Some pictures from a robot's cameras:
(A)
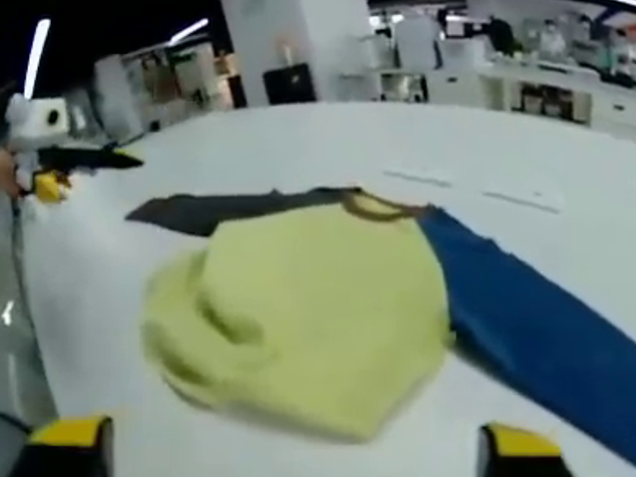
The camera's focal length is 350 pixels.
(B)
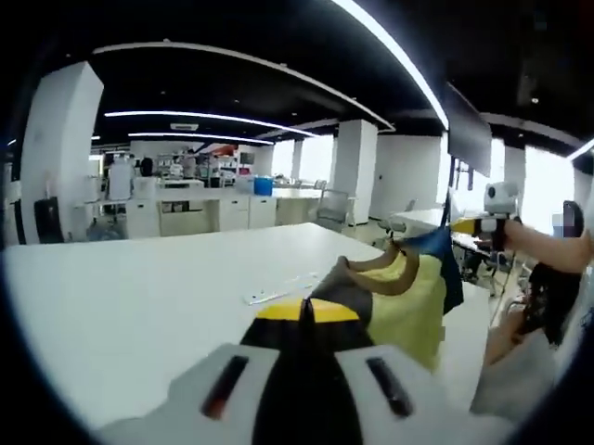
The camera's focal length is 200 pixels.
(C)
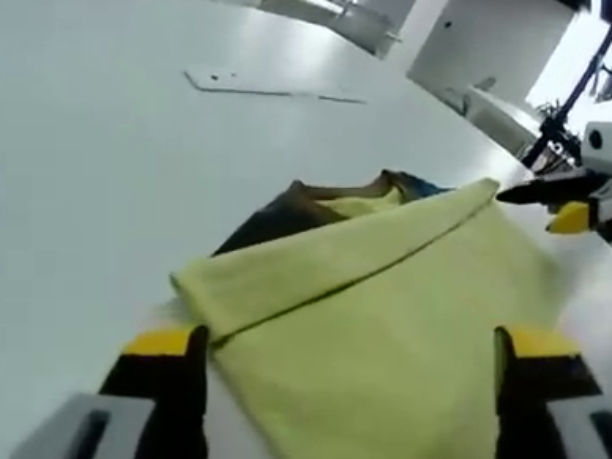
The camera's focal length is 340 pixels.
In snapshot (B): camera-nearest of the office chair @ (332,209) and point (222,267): point (222,267)
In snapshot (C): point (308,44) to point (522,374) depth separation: 0.61 m
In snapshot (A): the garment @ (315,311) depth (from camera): 0.31 m
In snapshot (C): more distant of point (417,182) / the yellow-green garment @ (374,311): point (417,182)
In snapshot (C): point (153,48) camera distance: 0.35 m
